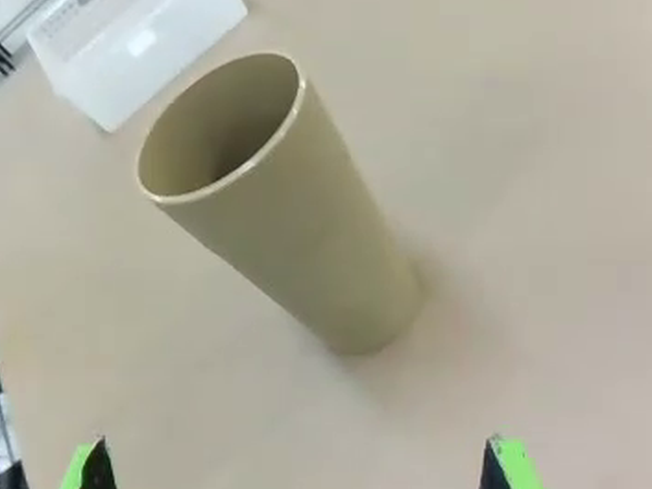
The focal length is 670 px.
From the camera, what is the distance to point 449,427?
319mm

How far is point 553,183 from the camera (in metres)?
0.373

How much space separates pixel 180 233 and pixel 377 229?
22.9 cm

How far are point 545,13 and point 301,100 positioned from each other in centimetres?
28.9

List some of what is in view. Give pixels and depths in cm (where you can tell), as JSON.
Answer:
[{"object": "cup", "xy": [272, 198], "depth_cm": 25.9}, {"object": "basket", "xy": [135, 24]}]

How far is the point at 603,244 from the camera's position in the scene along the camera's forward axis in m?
0.336

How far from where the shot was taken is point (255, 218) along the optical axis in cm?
26.3

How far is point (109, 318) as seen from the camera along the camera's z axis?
48.6 cm

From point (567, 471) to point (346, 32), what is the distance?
0.410 m

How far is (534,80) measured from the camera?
0.426m

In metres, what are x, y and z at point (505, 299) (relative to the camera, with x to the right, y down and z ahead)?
(0.094, 0.029, 0.345)

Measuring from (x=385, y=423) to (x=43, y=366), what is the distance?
29.4cm

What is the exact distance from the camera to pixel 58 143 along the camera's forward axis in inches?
27.74

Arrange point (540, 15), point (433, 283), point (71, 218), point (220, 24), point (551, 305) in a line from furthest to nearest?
point (220, 24), point (71, 218), point (540, 15), point (433, 283), point (551, 305)

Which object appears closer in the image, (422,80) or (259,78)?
(259,78)

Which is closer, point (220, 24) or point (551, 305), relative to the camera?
point (551, 305)

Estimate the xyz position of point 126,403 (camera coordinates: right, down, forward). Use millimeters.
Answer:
(-132, 106, 426)

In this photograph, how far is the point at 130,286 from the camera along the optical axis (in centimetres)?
49.5
